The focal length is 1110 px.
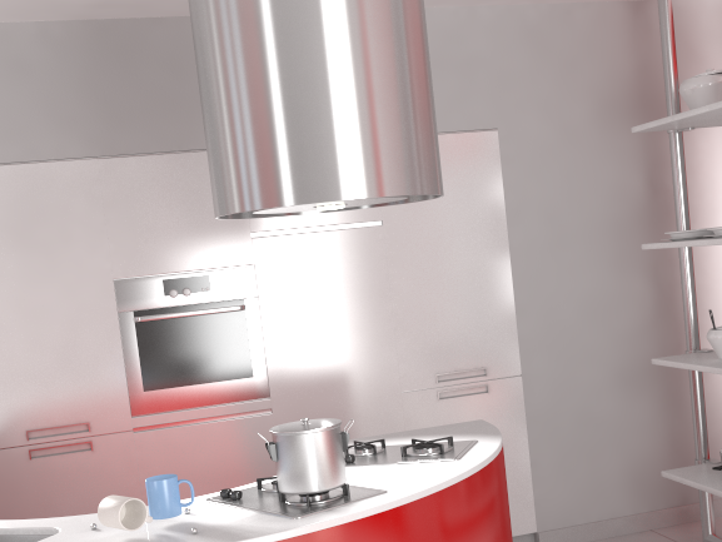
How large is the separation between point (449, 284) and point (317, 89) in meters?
2.43

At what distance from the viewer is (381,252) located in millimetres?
5103

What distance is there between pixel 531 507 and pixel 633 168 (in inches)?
68.1

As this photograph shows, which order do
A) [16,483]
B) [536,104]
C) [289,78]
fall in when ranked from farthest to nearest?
[536,104], [16,483], [289,78]

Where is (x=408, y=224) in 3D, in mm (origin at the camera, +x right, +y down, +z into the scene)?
(221, -211, 5136)

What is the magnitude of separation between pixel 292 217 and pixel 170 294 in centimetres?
63

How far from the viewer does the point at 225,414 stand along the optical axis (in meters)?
4.95

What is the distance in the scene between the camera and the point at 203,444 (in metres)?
4.92

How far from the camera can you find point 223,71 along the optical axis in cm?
296

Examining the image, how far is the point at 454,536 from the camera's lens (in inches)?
117

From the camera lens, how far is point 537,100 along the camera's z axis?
5.28 m

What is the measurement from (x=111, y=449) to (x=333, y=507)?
2.29 meters

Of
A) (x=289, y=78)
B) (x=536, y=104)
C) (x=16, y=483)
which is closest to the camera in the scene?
(x=289, y=78)

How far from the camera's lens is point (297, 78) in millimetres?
2863

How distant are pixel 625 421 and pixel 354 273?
5.06 feet

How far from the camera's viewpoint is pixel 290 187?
288 centimetres

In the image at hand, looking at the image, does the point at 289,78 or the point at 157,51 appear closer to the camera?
the point at 289,78

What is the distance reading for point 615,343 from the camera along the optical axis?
5354mm

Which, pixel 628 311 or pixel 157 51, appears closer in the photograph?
pixel 157 51

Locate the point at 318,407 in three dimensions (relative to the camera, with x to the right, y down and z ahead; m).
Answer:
(-0.19, 0.62, 5.03)

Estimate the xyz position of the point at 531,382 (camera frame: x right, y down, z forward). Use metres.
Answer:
(0.82, 0.53, 5.26)

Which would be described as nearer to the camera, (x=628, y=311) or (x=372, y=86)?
(x=372, y=86)

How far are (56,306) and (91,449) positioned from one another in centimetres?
63
